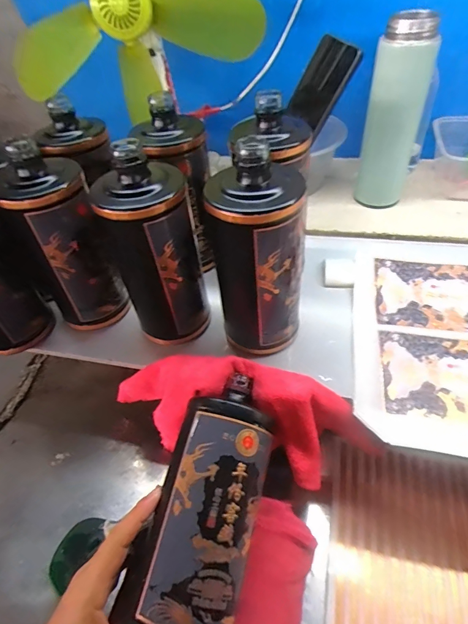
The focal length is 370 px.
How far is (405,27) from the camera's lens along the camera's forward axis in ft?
1.31

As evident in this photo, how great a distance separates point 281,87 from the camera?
0.55 metres

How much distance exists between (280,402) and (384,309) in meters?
0.17

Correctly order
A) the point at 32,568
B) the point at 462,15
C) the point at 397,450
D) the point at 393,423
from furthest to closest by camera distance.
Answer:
1. the point at 462,15
2. the point at 397,450
3. the point at 32,568
4. the point at 393,423

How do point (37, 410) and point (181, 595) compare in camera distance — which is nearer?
point (181, 595)

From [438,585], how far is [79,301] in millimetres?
436

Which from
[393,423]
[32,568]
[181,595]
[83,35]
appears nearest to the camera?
[181,595]

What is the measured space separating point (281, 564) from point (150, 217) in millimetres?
308

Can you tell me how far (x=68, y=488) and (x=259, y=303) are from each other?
0.31 meters

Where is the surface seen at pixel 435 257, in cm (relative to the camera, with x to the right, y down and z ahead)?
(24.4, -6.6, 45.3)

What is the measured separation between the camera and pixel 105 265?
38.9 cm

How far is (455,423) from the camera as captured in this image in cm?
31.7

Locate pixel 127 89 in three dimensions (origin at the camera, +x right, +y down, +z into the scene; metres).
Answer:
(-0.139, -0.290, 0.488)

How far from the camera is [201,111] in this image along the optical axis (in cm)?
58.1

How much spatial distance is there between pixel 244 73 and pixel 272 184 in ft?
1.19

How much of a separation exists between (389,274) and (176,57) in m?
0.42

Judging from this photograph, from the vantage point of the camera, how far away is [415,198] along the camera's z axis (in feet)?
1.75

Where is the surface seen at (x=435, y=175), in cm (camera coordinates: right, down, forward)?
(30.6, -20.7, 56.9)

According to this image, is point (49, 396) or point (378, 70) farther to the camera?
point (49, 396)

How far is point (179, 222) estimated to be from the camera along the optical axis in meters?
0.32

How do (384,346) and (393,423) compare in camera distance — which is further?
(384,346)

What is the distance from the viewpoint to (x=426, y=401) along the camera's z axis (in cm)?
33.1

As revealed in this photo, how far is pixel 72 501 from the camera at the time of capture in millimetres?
407
